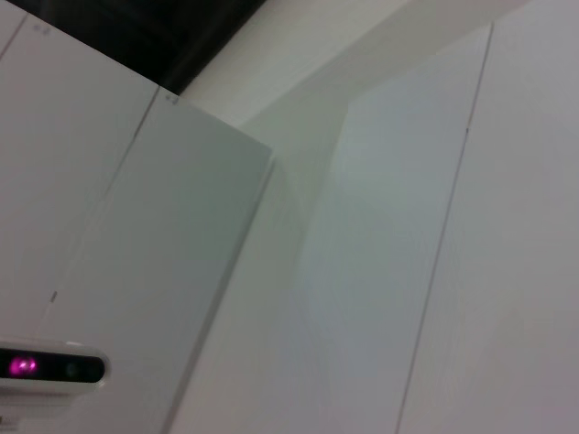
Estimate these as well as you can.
Camera distance of the surface at x=319, y=385?
=> 89.7 cm
What is the distance between the camera and the surface at x=516, y=257?
=> 67.0 cm
What depth would a depth sensor at the camera report for the surface at x=400, y=399?
=> 73.3 cm
What depth does the camera see the surface at x=391, y=87 at?
=> 113.1 cm
Depth check: is the surface at x=213, y=392 in front of the surface at x=126, y=114 from the camera's point of view? True or false?
=> true
For the log: distance between the surface at x=400, y=399 and the surface at x=319, y=385?
=> 19.3 cm
How far apart, point to point, are the surface at x=395, y=13 and the surface at x=126, y=114?
=> 75.1 cm
